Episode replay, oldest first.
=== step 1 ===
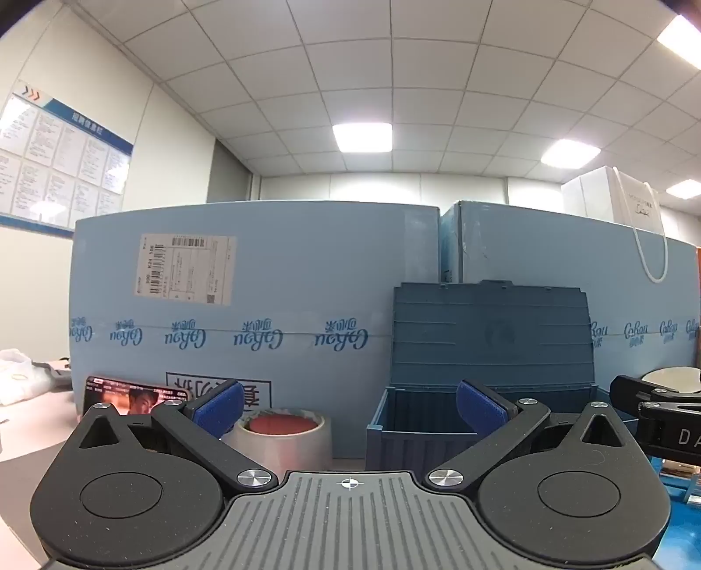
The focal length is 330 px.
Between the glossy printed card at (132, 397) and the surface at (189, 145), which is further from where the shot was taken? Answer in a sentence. In this photo, of the surface at (189, 145) and the glossy printed card at (132, 397), the more distant one is the surface at (189, 145).
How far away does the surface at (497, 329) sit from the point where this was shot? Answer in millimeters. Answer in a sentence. The scene depth at the surface at (497, 329) is 280 millimeters.
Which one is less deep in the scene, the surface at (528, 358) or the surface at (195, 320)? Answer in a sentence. From the camera's viewpoint, the closer of the surface at (528, 358) and the surface at (195, 320) is the surface at (528, 358).
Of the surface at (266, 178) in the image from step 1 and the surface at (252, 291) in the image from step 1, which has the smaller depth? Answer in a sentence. Checking the surface at (266, 178) in the image from step 1 against the surface at (252, 291) in the image from step 1, the one with less depth is the surface at (252, 291) in the image from step 1.
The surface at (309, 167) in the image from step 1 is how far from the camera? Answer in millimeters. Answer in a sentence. The surface at (309, 167) in the image from step 1 has a depth from the camera of 3935 millimeters.
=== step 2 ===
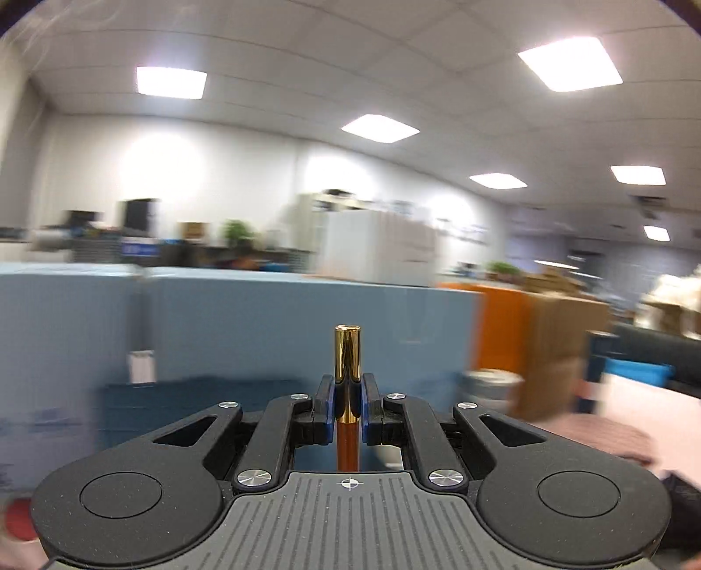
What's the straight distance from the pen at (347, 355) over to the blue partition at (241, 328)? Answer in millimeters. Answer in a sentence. The segment joining the pen at (347, 355) and the blue partition at (241, 328) has a length of 183 millimeters.
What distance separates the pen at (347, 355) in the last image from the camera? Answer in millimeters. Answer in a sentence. Looking through the camera, the pen at (347, 355) in the last image is about 121 millimeters away.
